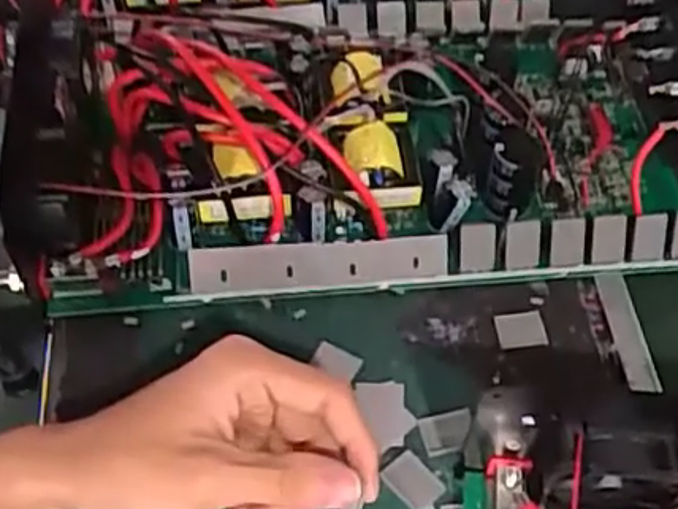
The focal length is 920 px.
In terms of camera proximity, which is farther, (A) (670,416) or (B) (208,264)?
(B) (208,264)

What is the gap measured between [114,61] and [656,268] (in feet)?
1.024

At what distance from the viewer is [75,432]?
359 millimetres

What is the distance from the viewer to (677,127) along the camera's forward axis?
18.24 inches

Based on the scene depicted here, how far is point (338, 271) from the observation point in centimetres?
45.2

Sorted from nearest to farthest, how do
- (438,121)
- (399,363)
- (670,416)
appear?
(670,416) → (399,363) → (438,121)

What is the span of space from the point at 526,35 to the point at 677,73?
0.101m

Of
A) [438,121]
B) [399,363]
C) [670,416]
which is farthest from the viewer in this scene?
[438,121]

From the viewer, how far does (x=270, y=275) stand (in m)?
0.453

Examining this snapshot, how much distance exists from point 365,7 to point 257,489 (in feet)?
1.089

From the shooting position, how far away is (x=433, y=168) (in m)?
0.465

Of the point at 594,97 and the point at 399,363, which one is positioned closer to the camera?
the point at 399,363

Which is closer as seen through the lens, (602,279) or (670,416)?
(670,416)

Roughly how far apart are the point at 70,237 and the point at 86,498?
14.1 centimetres

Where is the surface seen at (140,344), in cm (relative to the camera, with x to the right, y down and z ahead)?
(-9.6, 4.4, 45.4)

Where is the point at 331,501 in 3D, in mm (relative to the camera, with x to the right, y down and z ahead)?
(-3, 91, 338)

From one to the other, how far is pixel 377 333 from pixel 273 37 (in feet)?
0.595

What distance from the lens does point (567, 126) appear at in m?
0.526

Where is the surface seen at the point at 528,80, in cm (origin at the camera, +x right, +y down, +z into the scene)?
(11.3, -10.4, 54.5)

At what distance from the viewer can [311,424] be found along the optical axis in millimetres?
364

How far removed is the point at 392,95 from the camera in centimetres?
48.1

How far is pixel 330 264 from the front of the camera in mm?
451

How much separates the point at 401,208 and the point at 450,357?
85mm
